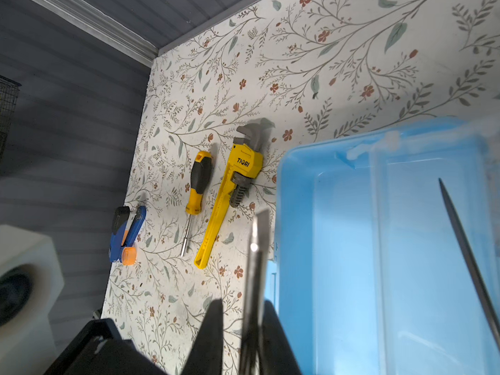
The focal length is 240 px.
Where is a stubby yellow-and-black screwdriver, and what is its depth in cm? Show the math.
Position in the image: (202, 170)
Edge pixels: (181, 256), (206, 151)
Span in the image = √((206 - 181)² + (256 - 151)²) = 108 px
Real span ≈ 19.1 cm
Distance = focal length · real span / span in the image = 240 · 19.1 / 108 = 42.4 cm
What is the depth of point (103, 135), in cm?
66.2
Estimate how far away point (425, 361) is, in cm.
20.0
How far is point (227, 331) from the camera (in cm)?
34.9
